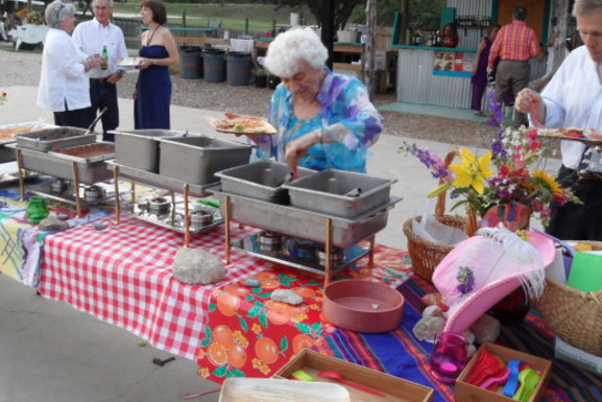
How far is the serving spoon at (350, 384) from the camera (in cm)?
136.5
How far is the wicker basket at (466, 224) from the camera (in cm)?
182.5
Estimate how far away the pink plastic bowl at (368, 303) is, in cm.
161.0
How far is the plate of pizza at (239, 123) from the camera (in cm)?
245.3
